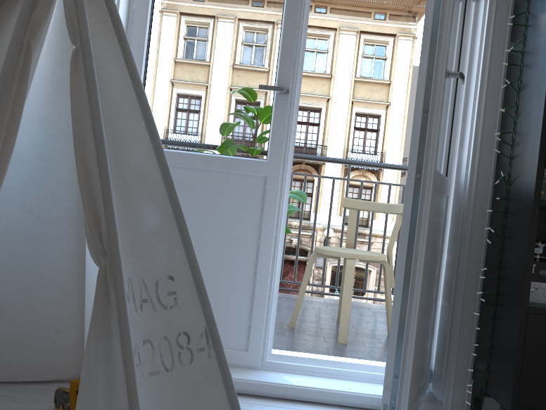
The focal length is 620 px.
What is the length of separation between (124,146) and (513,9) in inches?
55.8

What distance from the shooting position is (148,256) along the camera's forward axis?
4.75 ft

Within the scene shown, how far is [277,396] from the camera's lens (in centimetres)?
218

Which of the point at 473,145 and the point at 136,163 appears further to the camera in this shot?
the point at 473,145

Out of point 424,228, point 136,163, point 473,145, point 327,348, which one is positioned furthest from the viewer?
point 327,348

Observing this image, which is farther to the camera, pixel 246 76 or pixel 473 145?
pixel 246 76

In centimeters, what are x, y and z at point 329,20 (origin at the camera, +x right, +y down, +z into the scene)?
(222, -722, 2449)

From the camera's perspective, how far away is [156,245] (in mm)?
1477

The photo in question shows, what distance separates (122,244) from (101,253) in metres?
0.10

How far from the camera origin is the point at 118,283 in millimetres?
1232

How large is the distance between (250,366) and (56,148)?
1.09 m

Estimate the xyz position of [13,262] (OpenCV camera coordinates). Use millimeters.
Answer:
(-772, 170, 1837)

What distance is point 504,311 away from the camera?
74.8 inches

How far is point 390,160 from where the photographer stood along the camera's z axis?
80.4 ft

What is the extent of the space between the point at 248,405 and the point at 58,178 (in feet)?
3.15

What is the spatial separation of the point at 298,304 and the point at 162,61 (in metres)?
1.53

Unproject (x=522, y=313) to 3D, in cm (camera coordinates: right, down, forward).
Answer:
(70, 31, 178)

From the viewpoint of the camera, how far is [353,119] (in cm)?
2454

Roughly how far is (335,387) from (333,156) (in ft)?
74.0

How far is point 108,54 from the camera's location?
1.50 metres

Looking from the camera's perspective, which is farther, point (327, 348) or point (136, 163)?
point (327, 348)

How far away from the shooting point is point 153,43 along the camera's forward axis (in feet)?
7.58

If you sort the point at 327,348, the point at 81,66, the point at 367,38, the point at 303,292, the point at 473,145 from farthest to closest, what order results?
the point at 367,38 → the point at 303,292 → the point at 327,348 → the point at 473,145 → the point at 81,66
